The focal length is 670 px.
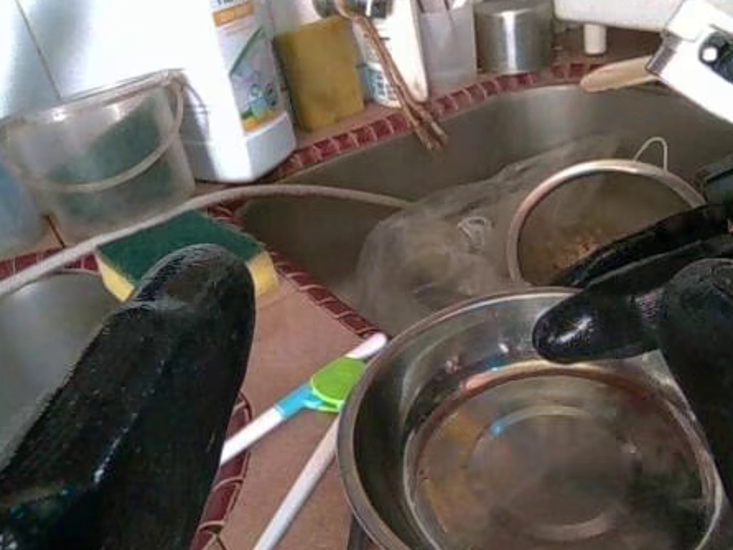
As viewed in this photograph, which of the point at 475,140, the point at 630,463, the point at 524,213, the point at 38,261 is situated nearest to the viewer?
the point at 630,463

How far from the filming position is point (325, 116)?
609 millimetres

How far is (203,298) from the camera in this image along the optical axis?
0.281 feet

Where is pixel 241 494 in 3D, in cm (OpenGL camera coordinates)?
(-4.5, -8.0, -25.2)

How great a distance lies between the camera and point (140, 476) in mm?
67

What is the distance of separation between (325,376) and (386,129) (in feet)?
1.182

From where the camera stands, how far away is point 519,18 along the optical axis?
64.4 cm

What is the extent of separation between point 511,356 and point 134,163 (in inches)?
11.62

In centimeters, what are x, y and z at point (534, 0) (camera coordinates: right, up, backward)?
(17.1, 28.0, -65.6)

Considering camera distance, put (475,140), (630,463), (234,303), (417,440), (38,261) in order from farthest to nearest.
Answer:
(475,140) → (38,261) → (417,440) → (630,463) → (234,303)

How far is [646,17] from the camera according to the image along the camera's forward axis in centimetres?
57.3

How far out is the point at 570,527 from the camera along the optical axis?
0.214 meters

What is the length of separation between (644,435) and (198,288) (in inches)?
7.87

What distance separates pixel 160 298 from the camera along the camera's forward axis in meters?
0.082

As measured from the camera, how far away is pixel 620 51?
65.6 centimetres

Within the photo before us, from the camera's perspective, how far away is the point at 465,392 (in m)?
0.273

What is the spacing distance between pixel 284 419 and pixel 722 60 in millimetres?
207

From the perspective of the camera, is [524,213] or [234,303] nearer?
[234,303]

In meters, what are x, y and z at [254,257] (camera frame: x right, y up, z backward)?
(-0.060, 0.010, -0.364)

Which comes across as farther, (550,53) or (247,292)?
(550,53)

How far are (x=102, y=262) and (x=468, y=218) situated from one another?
1.041ft

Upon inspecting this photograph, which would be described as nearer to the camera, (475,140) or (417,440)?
(417,440)

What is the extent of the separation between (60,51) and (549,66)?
0.454 metres
